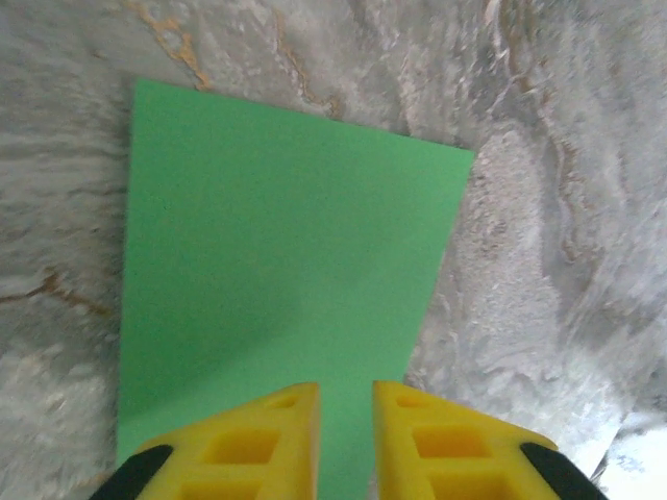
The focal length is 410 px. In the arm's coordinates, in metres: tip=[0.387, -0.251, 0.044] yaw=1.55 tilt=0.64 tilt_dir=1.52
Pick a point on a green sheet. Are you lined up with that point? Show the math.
Green sheet: at (288, 231)
Spot straight below the gripper: (285, 342)
Offset right in the image ≈ 0.003 m
Offset up in the image ≈ 0.033 m
Image right, in the arm's axes = (cos(yaw), sin(yaw)) = (cos(1.55), sin(1.55)) = (0.021, 1.000)
Image up, in the arm's axes = (-sin(yaw), cos(yaw)) = (-1.000, 0.021)
Move = offset right · image right + offset up · image up = 0.003 · (0.021, 1.000) + 0.033 · (-1.000, 0.021) = (-0.033, 0.004) m
New position = tip + move = (0.387, -0.251) + (-0.033, 0.004) = (0.354, -0.247) m
Length of the move = √((-0.033)² + 0.004²) = 0.033 m
Lined up (within 0.02 m)? 0.033 ≥ 0.02, so no
